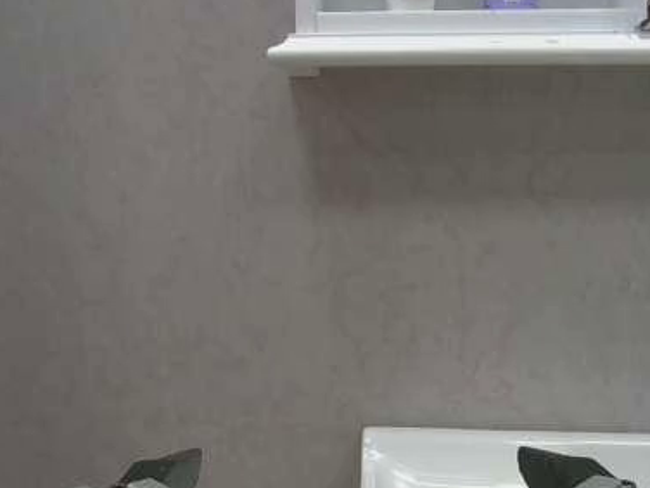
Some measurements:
Could you estimate how far point 90,189 is from the camera? [millimeters]
Roughly 721 millimeters
In terms of distance from the camera, does point 576,191 exceed point 429,26?
Yes
Depth estimate for point 82,248, please. [millimeters]
Roughly 732 millimeters
